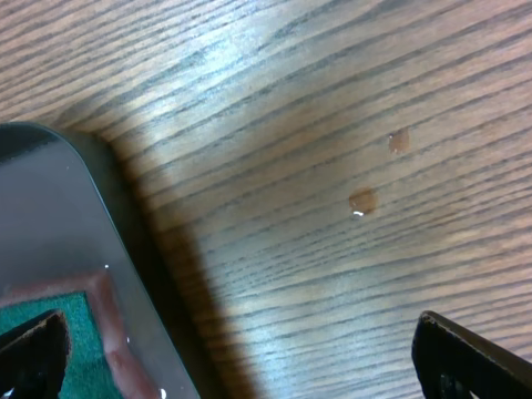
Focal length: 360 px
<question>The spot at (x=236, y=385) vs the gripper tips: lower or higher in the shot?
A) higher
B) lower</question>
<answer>B) lower</answer>
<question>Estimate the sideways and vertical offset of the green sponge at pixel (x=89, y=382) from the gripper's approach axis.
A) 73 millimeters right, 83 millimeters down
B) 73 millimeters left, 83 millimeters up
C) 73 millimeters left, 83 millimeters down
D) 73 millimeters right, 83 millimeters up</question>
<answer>C) 73 millimeters left, 83 millimeters down</answer>
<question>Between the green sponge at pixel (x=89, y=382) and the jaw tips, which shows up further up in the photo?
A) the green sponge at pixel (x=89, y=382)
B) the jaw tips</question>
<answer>B) the jaw tips</answer>
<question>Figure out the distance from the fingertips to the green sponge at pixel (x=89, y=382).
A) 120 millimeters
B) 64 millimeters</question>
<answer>A) 120 millimeters</answer>
